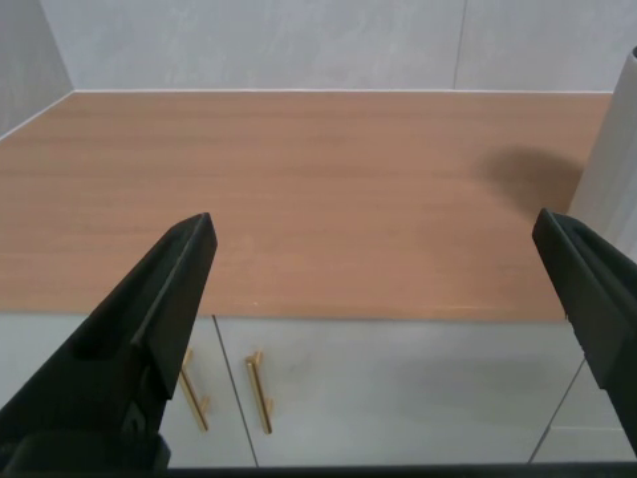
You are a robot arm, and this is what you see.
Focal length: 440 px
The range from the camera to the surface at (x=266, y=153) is 68 cm.
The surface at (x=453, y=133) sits 72 cm from the camera.
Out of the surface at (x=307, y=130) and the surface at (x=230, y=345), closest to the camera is the surface at (x=230, y=345).
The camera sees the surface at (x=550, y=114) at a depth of 77 cm.
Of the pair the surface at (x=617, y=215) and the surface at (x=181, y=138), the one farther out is the surface at (x=181, y=138).
